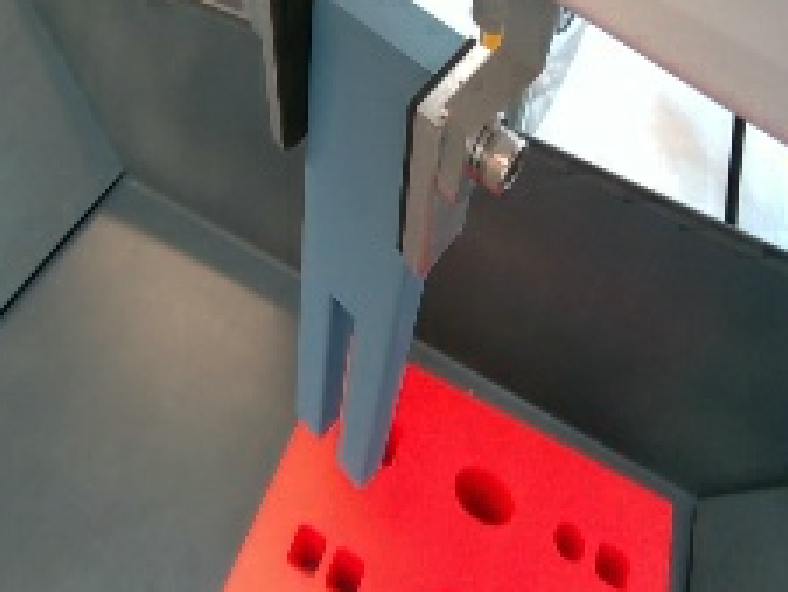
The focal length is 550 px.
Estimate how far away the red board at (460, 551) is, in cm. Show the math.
Physical size: about 25.1 cm
Endpoints: (243, 551), (670, 551)
Apparent size = 670 - 243 = 427 px
Distance from the camera = focal length * physical size / apparent size = 550 * 25.1 / 427 = 32.3 cm
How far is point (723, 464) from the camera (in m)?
0.365
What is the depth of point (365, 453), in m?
0.204
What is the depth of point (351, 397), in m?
0.195
